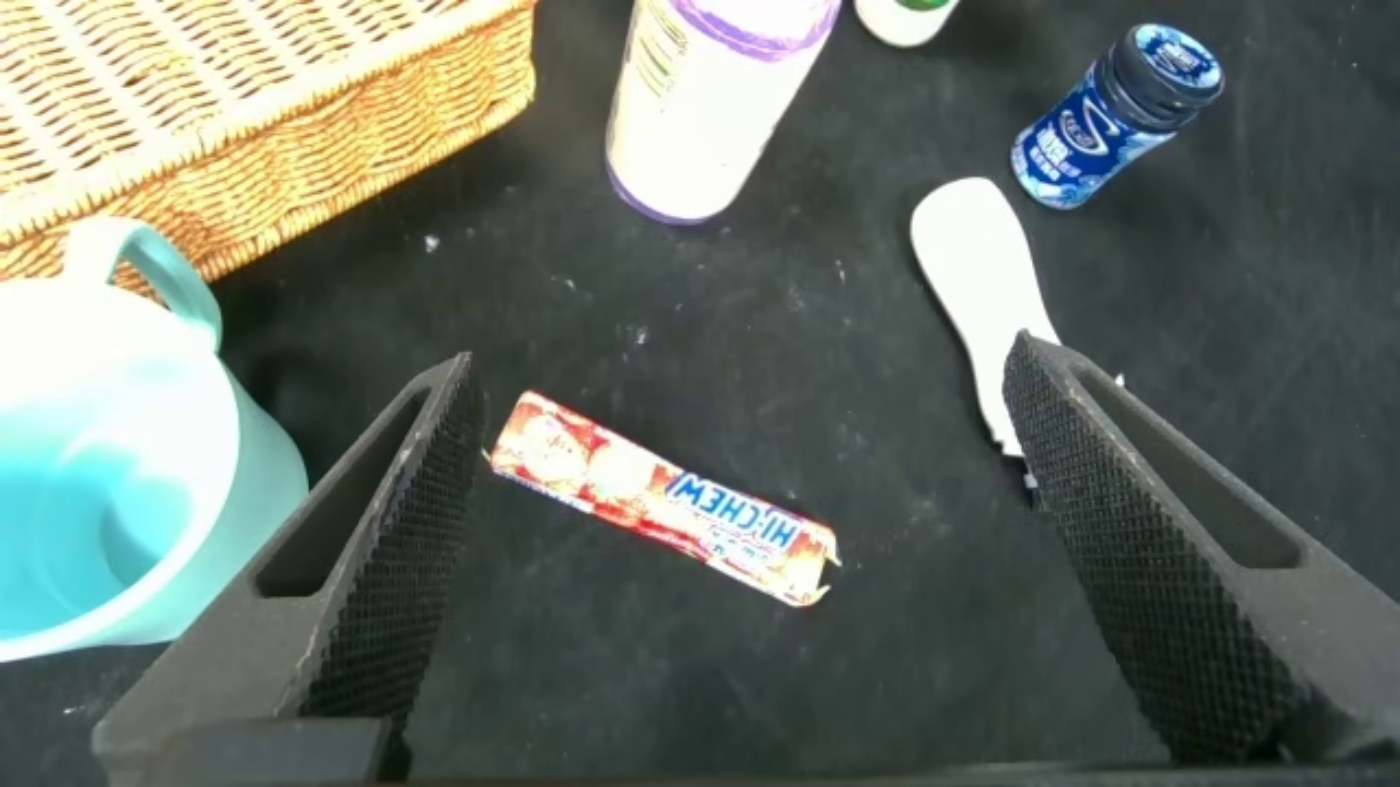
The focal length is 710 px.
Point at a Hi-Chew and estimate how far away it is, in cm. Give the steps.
Position in the image: (655, 492)
Endpoints: (504, 427), (824, 575)
Size in pixels = √((824 - 504)² + (575 - 427)²) = 353 px
Physical size ≈ 12.6 cm
Distance = focal length · physical size / size in pixels = 710 · 12.6 / 353 = 25.3 cm
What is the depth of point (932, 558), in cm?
28.6
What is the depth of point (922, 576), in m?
0.282
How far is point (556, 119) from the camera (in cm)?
31.1
